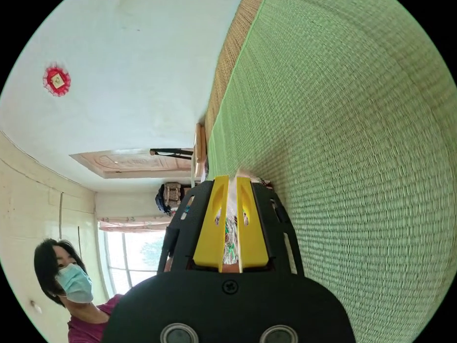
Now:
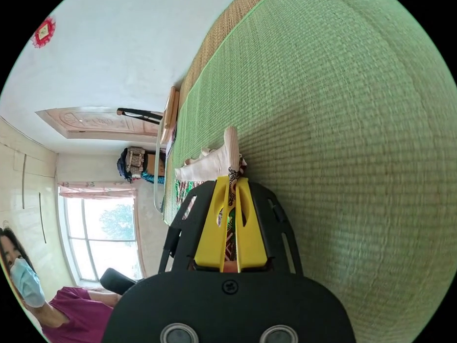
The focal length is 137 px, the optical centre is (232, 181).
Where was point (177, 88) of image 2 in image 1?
[202, 124]
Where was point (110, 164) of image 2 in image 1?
[149, 200]
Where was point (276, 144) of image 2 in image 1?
[297, 162]
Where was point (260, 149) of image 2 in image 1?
[284, 169]
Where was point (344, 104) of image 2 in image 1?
[345, 111]
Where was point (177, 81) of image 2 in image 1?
[200, 118]
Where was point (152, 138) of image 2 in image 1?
[186, 173]
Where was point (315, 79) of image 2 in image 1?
[316, 94]
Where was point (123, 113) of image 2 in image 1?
[156, 153]
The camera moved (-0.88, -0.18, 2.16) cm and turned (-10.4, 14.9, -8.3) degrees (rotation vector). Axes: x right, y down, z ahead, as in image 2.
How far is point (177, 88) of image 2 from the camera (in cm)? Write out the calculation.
Match in image 1: (202, 124)
Lens distortion: too large to triangulate
Estimated depth ≈ 85.4 cm
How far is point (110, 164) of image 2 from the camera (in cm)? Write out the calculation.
Match in image 1: (149, 200)
Lens distortion: too large to triangulate
Estimated depth ≈ 242.9 cm
